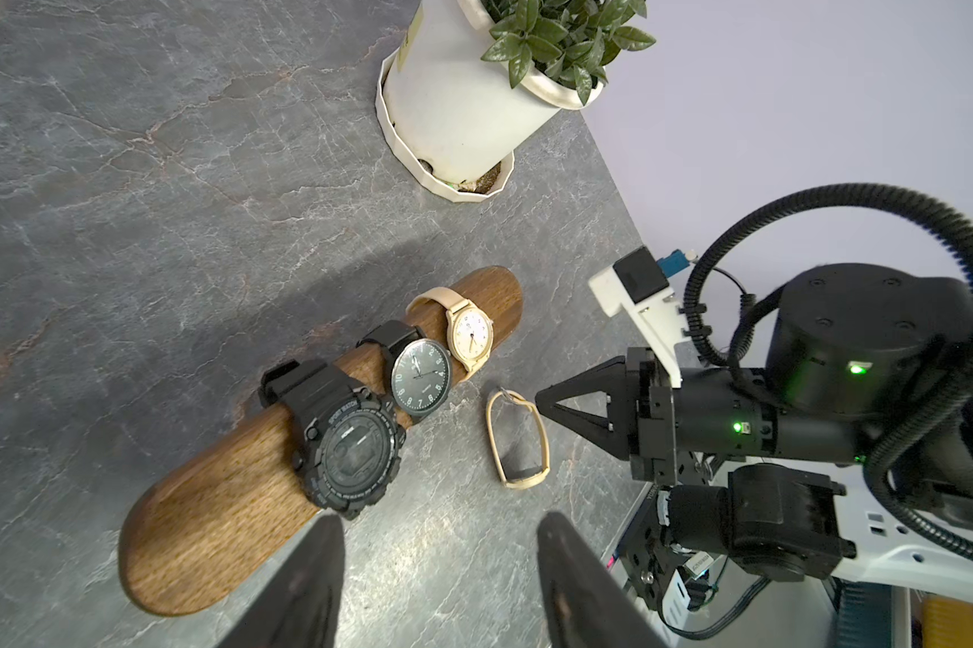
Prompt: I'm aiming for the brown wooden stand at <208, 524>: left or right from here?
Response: left

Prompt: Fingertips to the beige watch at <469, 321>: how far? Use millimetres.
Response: ~148 millimetres

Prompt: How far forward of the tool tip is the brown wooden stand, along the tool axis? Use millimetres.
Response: ~37 millimetres

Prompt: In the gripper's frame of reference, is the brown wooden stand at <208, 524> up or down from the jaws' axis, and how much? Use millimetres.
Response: down: 46 millimetres

